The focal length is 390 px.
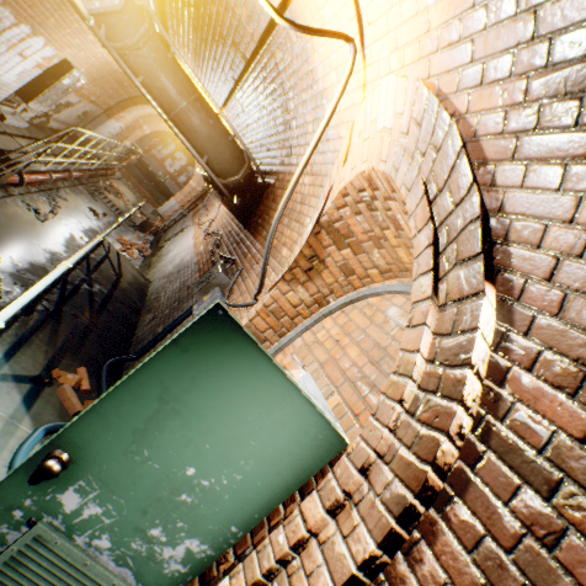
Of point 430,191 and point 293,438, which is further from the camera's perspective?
point 293,438

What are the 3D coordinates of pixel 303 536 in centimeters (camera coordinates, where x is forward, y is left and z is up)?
(143, -4, -91)

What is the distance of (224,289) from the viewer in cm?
511

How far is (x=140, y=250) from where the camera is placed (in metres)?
13.2

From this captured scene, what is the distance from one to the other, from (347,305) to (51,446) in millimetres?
2100

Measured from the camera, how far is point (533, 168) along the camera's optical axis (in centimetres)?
127

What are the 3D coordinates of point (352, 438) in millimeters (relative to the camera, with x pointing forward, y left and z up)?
(2025, -321, -771)

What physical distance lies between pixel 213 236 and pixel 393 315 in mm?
6594

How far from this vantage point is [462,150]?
1524 mm

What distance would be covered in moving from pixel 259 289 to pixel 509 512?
259 cm

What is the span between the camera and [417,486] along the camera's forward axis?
1.25 m

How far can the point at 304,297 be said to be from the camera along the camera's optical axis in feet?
10.9

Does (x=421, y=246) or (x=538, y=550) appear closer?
(x=538, y=550)

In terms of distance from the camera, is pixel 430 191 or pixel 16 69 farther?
pixel 16 69

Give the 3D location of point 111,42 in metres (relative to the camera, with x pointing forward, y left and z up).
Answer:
(3.98, 1.67, 2.34)

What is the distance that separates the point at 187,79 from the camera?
4399 millimetres

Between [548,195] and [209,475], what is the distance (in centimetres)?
188

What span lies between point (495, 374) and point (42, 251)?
949 centimetres

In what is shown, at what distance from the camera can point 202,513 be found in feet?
6.46

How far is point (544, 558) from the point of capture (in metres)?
0.92

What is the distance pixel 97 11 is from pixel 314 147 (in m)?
2.19

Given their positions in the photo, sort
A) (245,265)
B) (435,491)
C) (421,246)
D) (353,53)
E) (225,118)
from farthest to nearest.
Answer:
(245,265) → (225,118) → (353,53) → (421,246) → (435,491)

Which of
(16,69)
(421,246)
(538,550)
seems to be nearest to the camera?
(538,550)
